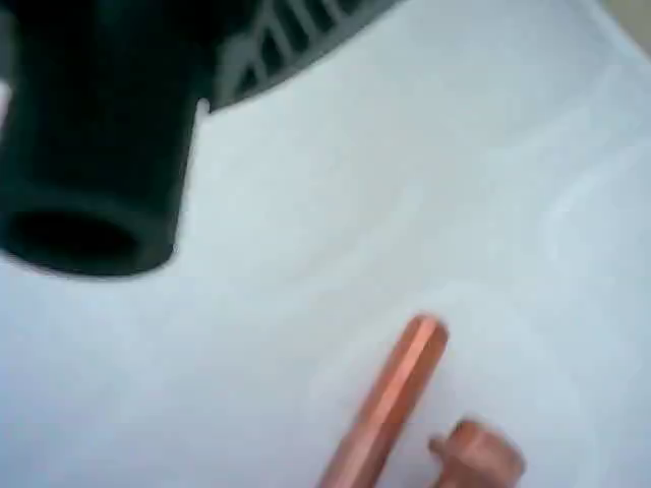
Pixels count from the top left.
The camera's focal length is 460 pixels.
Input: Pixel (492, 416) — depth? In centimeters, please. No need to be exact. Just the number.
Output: 28
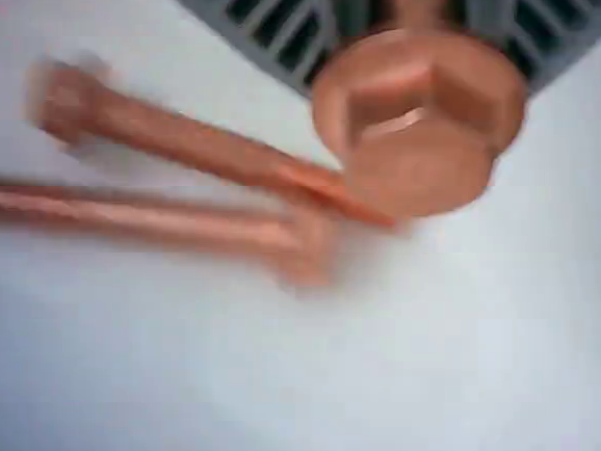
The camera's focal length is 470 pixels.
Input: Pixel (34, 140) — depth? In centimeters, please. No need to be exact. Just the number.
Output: 20
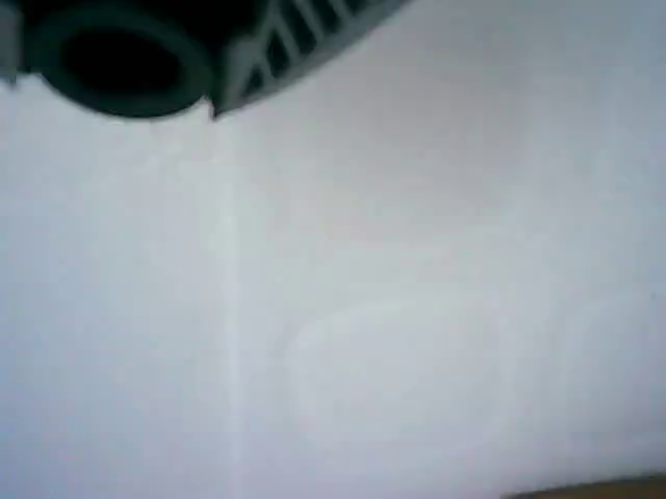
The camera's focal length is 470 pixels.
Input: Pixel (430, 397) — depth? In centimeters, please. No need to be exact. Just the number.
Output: 23
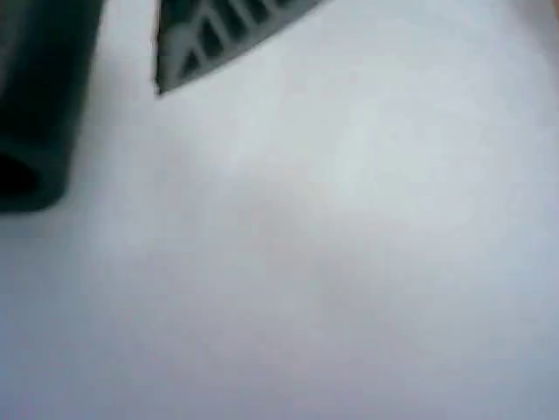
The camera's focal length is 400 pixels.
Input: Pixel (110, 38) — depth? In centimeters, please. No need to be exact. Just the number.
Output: 13
